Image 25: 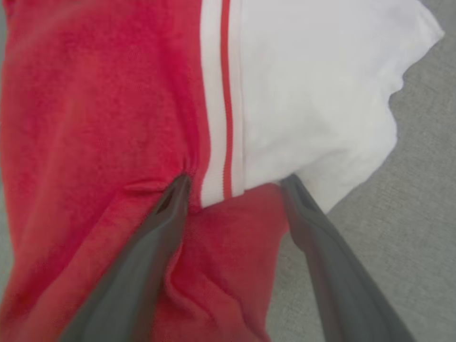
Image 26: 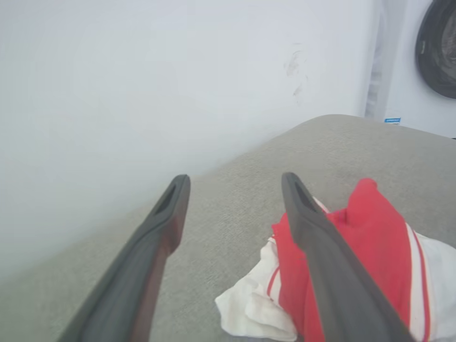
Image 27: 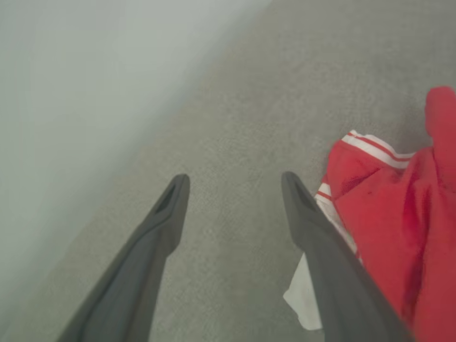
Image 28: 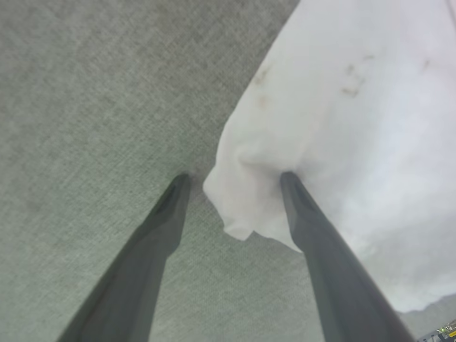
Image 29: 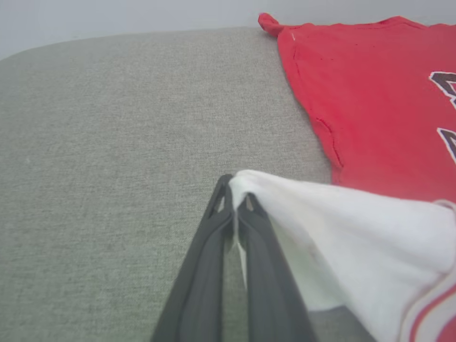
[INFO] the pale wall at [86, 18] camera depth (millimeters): 485
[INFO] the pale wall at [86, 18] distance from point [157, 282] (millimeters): 581
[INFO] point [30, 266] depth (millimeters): 139
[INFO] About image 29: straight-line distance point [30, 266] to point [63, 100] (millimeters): 161
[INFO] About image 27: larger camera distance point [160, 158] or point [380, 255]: point [160, 158]
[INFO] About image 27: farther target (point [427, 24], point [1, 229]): point [1, 229]
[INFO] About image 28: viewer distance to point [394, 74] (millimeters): 74
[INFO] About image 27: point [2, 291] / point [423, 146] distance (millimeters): 705
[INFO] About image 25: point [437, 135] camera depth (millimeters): 127
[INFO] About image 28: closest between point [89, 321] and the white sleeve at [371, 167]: point [89, 321]
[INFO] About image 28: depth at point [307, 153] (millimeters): 93
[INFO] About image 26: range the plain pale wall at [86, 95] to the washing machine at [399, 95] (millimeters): 1229
